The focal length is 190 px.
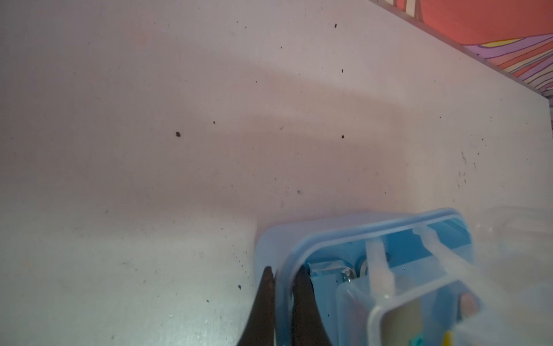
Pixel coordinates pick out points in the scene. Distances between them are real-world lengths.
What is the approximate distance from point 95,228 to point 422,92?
355 mm

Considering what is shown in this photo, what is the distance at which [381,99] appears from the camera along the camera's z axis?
223mm

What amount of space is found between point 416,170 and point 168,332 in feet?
0.924

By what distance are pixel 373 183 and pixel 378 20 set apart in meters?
0.186

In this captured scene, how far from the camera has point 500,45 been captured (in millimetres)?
325

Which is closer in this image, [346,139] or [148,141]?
[148,141]

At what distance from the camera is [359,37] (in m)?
0.220

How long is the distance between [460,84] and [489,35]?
0.110 meters

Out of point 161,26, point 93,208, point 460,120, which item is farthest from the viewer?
point 460,120

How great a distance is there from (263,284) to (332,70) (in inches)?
7.75

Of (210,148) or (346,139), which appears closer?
(210,148)

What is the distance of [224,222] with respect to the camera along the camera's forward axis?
0.491 ft

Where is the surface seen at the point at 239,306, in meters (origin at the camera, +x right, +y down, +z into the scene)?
(-0.030, 0.098, 0.148)

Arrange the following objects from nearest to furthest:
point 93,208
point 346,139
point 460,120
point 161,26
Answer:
point 93,208, point 161,26, point 346,139, point 460,120

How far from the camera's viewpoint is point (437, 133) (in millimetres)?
254

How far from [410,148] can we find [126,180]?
0.931 ft

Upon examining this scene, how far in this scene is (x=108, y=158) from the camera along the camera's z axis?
128 mm

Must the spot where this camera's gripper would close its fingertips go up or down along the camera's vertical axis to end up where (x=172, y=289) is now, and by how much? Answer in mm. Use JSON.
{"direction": "down", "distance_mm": 27}

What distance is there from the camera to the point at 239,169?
15.8cm

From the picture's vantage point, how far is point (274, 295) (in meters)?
0.072

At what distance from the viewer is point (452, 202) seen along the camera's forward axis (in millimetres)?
253

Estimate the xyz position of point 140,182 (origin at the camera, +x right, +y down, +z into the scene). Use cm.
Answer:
(-9.5, 0.8, 13.3)

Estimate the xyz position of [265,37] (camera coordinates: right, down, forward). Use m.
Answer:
(-0.012, -0.113, 0.177)

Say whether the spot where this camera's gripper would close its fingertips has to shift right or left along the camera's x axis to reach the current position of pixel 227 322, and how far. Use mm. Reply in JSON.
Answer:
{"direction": "left", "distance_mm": 37}

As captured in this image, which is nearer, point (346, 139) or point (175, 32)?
point (175, 32)

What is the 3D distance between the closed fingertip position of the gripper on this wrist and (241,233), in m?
0.066

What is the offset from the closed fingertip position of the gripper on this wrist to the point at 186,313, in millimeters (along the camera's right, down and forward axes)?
(-64, 43, 41)
